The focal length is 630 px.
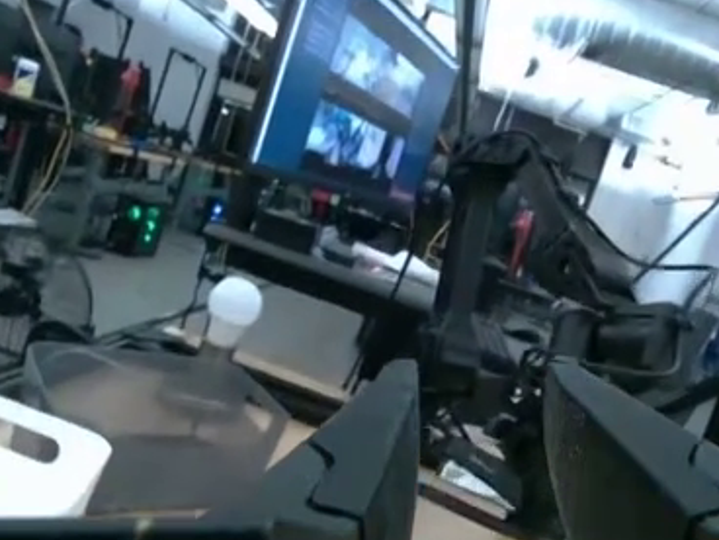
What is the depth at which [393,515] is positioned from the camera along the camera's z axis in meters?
0.075

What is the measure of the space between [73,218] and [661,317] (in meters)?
4.483

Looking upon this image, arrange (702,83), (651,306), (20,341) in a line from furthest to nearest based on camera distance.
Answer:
(702,83), (20,341), (651,306)

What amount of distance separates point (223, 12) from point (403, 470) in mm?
5396

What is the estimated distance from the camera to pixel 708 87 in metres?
3.991

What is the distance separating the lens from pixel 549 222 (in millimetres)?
638

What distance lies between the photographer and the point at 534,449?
57.9 cm

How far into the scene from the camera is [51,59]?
4250 millimetres

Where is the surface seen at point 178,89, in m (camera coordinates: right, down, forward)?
(-1.374, -1.388, 4.993)

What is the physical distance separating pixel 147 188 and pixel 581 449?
201.20 inches

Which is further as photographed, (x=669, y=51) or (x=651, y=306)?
(x=669, y=51)

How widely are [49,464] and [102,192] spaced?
4.518 m

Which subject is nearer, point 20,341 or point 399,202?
point 399,202

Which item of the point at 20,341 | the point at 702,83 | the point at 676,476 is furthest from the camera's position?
the point at 702,83

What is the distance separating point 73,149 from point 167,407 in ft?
13.573

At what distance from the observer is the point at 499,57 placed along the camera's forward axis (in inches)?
171.26

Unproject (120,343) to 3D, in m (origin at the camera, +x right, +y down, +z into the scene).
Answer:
(-0.283, 0.087, 0.781)

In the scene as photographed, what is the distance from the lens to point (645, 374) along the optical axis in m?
0.521

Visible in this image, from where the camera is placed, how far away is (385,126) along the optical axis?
1403 millimetres

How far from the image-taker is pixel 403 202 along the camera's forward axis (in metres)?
1.579

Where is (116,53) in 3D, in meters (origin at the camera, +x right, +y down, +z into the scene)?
(-1.768, -1.582, 4.794)

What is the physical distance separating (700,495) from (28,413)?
458mm

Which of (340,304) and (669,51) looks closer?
(340,304)
